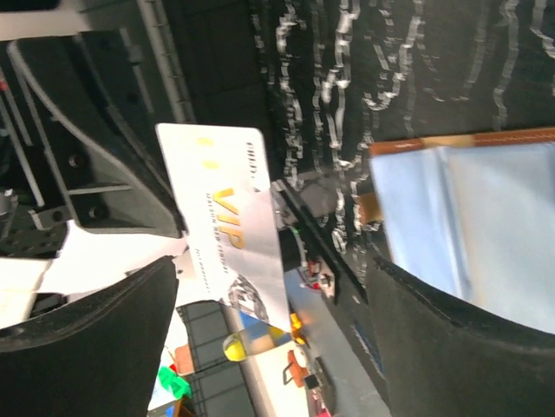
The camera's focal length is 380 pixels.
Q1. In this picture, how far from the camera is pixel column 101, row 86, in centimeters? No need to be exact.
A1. 19 centimetres, roughly.

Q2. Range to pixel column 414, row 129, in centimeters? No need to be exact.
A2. Somewhere near 23 centimetres.

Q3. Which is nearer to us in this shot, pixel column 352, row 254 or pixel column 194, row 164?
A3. The closer one is pixel column 194, row 164.

